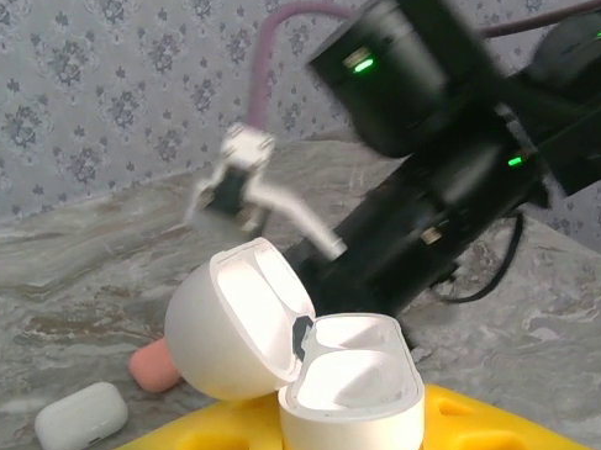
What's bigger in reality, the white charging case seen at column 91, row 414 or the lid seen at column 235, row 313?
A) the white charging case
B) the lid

A

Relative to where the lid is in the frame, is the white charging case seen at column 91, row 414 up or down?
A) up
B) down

B

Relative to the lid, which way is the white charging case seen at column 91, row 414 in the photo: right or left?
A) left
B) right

A

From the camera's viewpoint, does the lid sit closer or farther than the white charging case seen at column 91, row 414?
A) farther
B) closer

B

